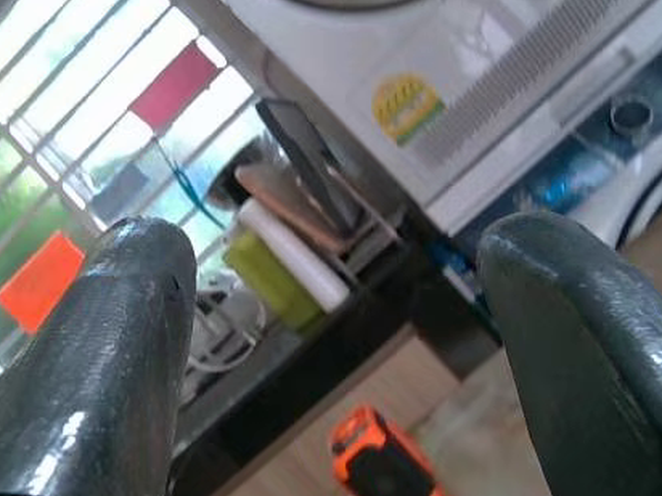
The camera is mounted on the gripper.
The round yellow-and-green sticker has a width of 8.7 cm.
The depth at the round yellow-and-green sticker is 87.3 cm.
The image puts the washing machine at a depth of 85.1 cm.
